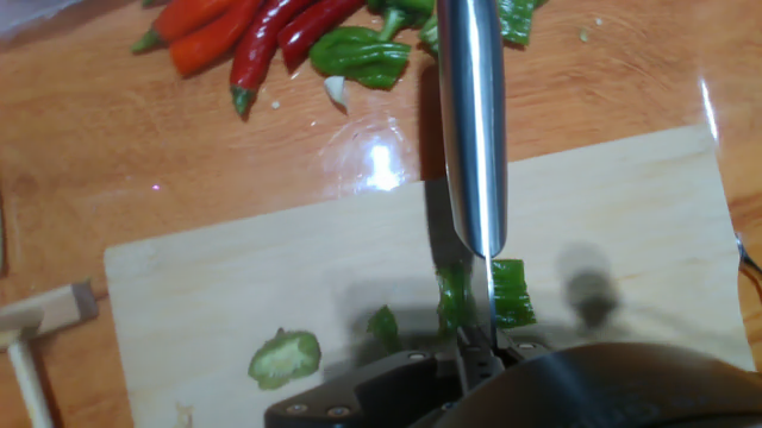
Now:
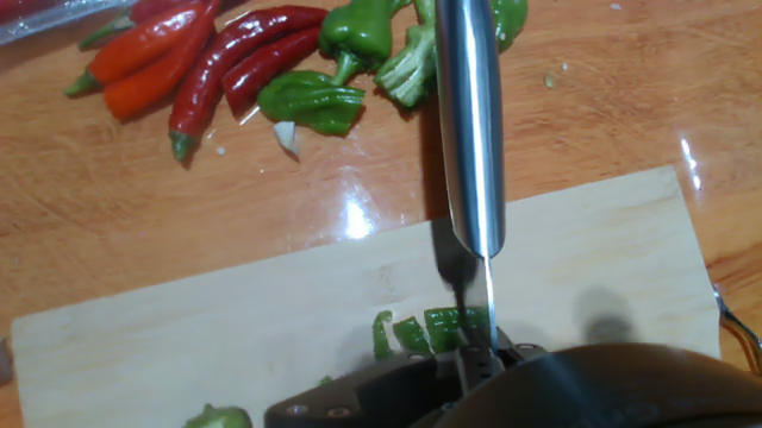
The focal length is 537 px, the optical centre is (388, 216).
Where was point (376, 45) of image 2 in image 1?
moved
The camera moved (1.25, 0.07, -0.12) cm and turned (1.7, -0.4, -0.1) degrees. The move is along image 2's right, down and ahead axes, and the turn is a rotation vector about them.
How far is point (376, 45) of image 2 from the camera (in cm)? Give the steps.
Match in image 1: it moved, so can't triangulate
Depth ≈ 19.8 cm
